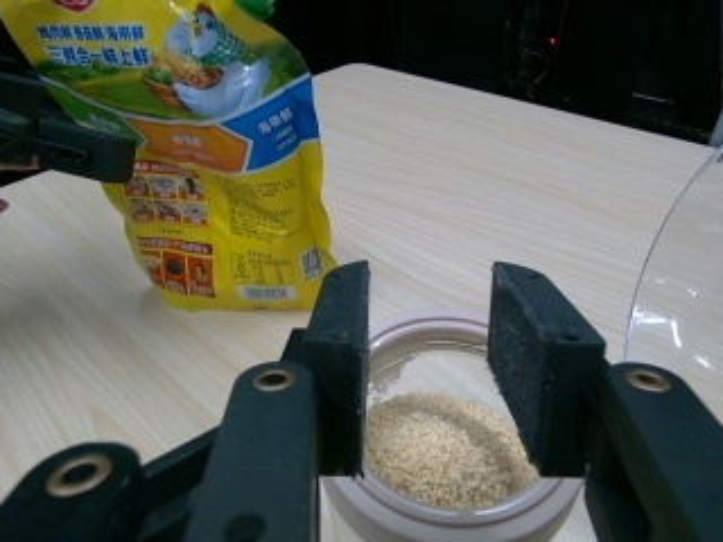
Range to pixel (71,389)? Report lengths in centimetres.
That's 27.3 centimetres.

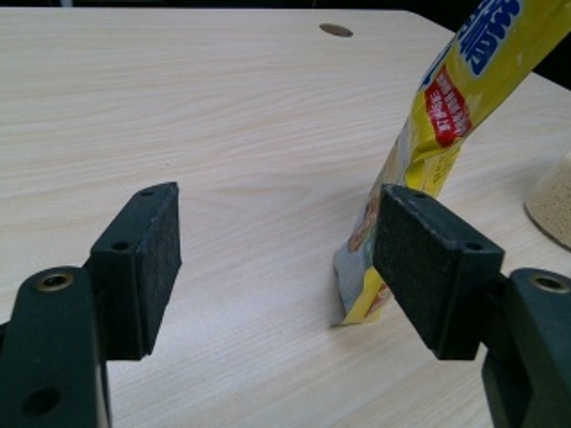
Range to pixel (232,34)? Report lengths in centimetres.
That's 46.3 centimetres.

